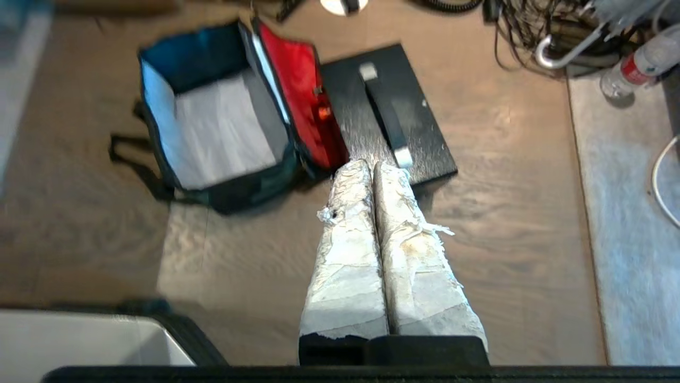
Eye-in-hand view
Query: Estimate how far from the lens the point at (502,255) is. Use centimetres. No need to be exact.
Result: 67
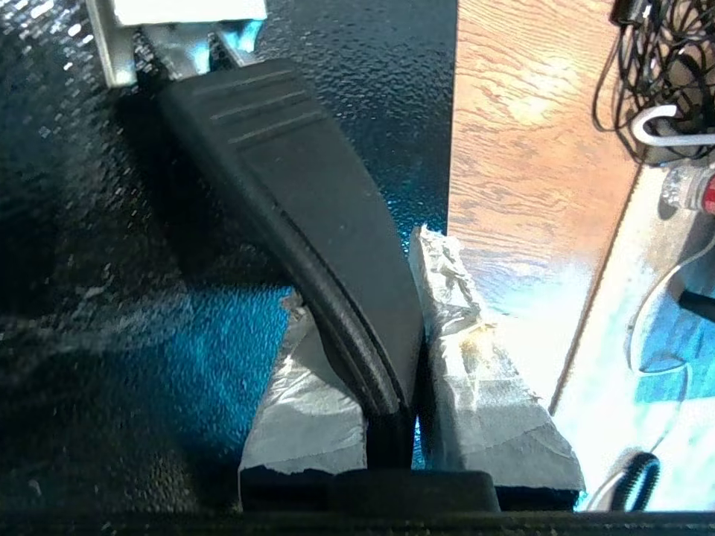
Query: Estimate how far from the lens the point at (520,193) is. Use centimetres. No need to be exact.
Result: 65
